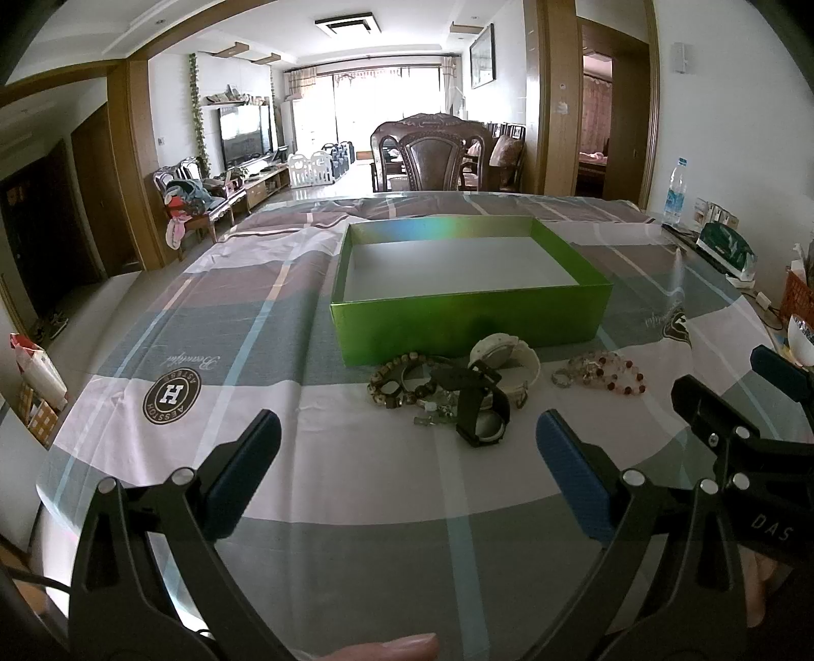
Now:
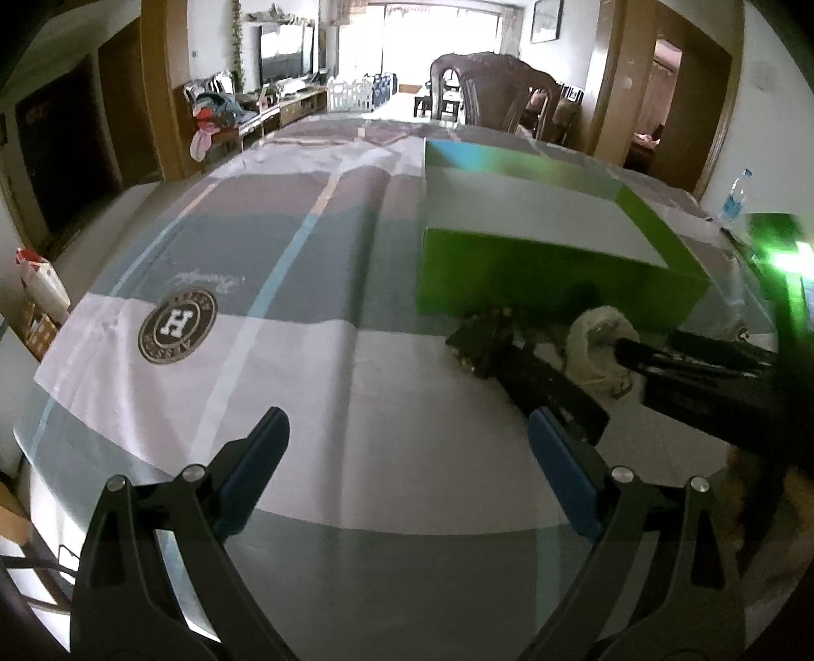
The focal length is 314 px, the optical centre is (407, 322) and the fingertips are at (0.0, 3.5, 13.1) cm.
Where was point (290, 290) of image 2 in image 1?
[253, 362]
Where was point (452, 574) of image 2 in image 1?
[376, 555]
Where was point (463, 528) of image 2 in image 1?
[382, 519]
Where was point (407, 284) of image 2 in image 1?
[339, 347]
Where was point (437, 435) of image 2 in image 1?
[360, 453]
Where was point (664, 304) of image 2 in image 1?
[574, 316]
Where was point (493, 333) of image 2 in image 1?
[402, 374]
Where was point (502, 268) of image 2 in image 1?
[410, 320]
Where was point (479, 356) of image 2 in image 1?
[390, 393]
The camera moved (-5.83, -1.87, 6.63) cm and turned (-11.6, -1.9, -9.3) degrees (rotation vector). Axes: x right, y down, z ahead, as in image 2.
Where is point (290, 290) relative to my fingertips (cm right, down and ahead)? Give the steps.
Same point in image 1: (253, 362)
Lens distortion: too large to triangulate
Depth by eye ≈ 24.6 cm
Right of the camera ≈ -9.7 cm
Down from the camera ≈ -2.6 cm
From the fingertips = (right, down, depth) − fingertips = (-9.7, -2.6, 24.6) − (0.0, 3.5, 13.1) = (-9.7, -6.1, 11.5) cm
Would the fingertips close on that exact spot? no
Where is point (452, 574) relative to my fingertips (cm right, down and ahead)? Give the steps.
Same point in image 1: (376, 555)
Lens distortion: too large to triangulate
Depth by eye ≈ 12.0 cm
Right of the camera ≈ 2.3 cm
Down from the camera ≈ 12.8 cm
From the fingertips = (right, down, depth) − fingertips = (2.3, 12.8, 12.0) − (0.0, 3.5, 13.1) = (2.3, 9.3, -1.1) cm
Would the fingertips close on that exact spot? no
